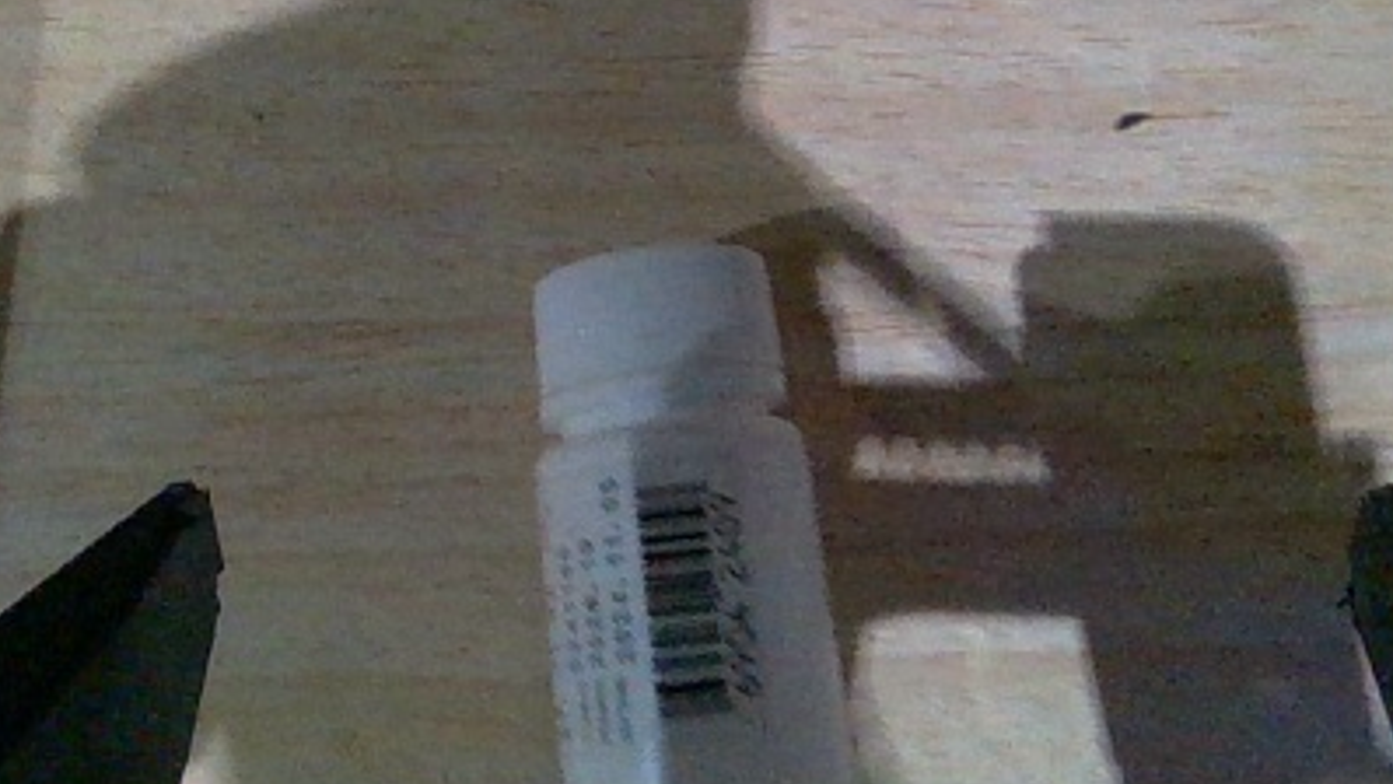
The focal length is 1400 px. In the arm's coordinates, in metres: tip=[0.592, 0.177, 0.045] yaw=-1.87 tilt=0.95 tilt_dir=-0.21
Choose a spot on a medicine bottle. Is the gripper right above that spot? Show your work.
Medicine bottle: pixel (680, 544)
Where the gripper would land: (785, 612)
Gap right in the image ≈ -0.010 m
Gap up in the image ≈ 0.005 m
Image right, in the arm's axes = (cos(yaw), sin(yaw)) = (cos(-1.87), sin(-1.87)) = (-0.295, -0.956)
Image up, in the arm's axes = (-sin(yaw), cos(yaw)) = (0.956, -0.295)
Move = gap right * image right + gap up * image up = -0.010 * (-0.295, -0.956) + 0.005 * (0.956, -0.295) = (0.008, 0.008) m
New position = tip + move = (0.592, 0.177) + (0.008, 0.008) = (0.600, 0.185) m
Length of the move = sqrt(0.008^2 + 0.008^2) = 0.011 m
Lined up (within 0.02 m)? 0.011 < 0.02, so yes
